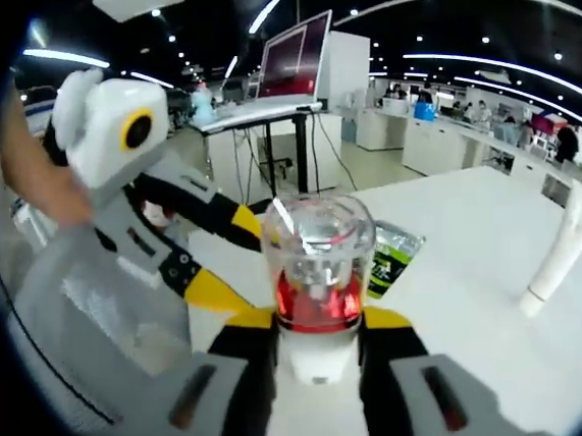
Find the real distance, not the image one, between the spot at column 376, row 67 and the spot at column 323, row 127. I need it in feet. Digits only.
16

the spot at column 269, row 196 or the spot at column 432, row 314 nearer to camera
spot at column 432, row 314

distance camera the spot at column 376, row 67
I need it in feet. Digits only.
15

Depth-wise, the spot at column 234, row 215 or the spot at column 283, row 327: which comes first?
spot at column 283, row 327

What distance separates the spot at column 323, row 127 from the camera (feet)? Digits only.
6

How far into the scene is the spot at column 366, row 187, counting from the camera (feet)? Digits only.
7

